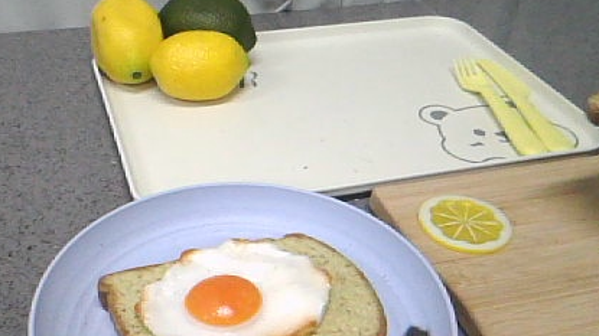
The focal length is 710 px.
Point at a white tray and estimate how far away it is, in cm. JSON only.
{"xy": [347, 108], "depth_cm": 60.7}
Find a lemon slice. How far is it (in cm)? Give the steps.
Location: (465, 224)
Edge pixels: (419, 216), (512, 232)
Apparent span = sqrt((512 - 419)**2 + (232 - 216)**2) = 94 px
Real span ~ 5.9 cm
Depth = focal length * real span / apparent span = 710 * 5.9 / 94 = 44.6 cm
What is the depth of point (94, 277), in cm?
41.8
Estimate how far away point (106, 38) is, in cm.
59.7
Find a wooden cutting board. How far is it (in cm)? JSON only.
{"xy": [583, 310], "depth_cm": 40.3}
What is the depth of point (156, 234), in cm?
45.1
